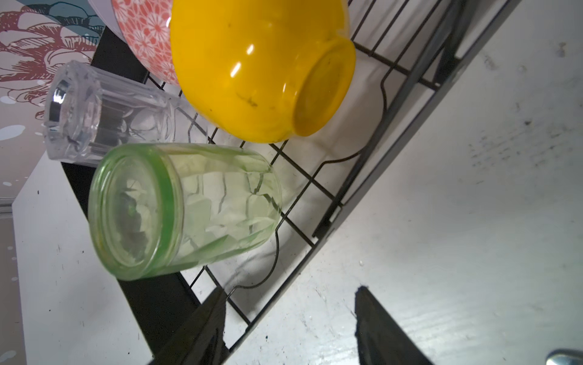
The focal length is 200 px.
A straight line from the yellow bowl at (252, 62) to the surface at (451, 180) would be 14.3 cm long.
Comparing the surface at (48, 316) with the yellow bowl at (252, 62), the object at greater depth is the surface at (48, 316).
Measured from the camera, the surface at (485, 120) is 13.1 cm away.
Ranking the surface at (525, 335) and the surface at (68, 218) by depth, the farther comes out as the surface at (68, 218).
